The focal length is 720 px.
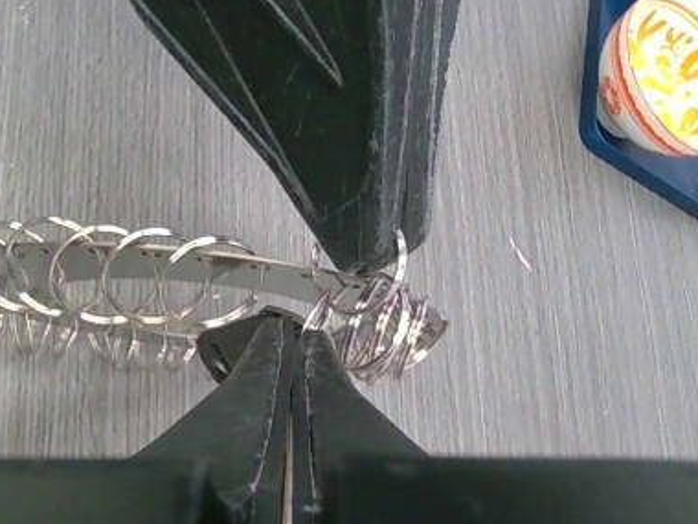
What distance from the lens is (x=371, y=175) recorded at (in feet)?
0.45

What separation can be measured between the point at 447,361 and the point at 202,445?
313 millimetres

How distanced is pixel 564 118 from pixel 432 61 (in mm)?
382

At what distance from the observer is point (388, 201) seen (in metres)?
0.14

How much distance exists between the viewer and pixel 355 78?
5.23 inches

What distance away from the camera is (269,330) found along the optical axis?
0.466 ft

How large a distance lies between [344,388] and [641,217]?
463 millimetres

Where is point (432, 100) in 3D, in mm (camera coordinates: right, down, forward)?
(16, -32, 142)

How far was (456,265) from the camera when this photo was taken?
0.41 metres

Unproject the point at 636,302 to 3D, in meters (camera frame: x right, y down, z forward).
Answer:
(0.191, 0.027, 0.492)

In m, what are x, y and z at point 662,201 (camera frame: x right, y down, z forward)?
(0.228, -0.044, 0.538)

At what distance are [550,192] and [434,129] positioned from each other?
34.3 centimetres

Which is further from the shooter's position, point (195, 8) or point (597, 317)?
point (597, 317)

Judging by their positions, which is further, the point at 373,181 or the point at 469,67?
the point at 469,67

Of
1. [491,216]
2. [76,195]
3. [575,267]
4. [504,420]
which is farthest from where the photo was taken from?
[575,267]

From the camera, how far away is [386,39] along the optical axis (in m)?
0.13

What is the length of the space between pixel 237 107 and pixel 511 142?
1.111ft

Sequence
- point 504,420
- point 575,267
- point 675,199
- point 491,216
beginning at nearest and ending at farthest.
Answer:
point 504,420 < point 491,216 < point 575,267 < point 675,199

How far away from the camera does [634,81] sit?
45.3 centimetres

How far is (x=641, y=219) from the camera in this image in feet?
1.70

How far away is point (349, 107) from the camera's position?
13.6cm

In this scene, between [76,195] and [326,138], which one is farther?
[76,195]

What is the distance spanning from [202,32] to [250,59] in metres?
0.01
